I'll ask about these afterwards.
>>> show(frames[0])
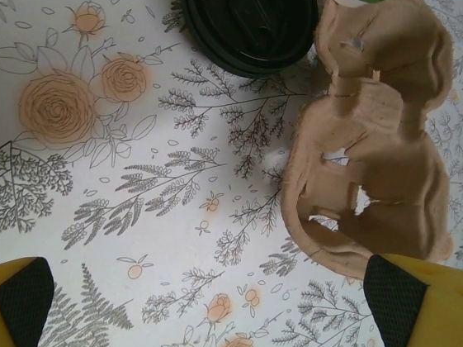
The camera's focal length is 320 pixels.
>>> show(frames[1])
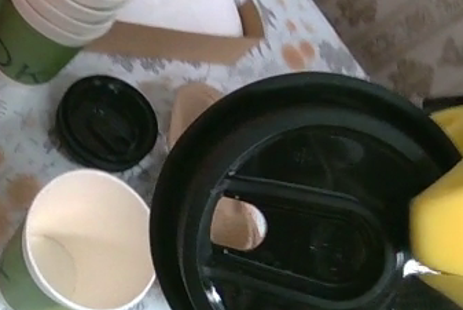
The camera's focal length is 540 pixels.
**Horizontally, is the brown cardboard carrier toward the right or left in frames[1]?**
left

